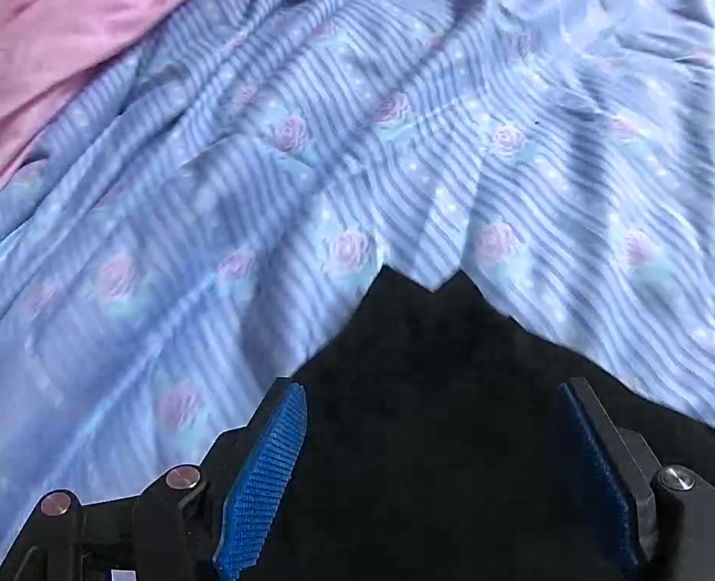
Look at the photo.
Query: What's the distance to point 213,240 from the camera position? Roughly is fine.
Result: 20 centimetres.
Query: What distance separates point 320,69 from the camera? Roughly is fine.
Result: 22 centimetres.
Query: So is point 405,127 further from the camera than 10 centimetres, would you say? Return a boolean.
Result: True
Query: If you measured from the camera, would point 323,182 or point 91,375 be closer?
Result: Point 91,375.
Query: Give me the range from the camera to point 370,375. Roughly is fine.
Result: 17 centimetres.
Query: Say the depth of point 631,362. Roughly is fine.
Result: 16 centimetres.
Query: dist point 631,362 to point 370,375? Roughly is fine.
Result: 10 centimetres.
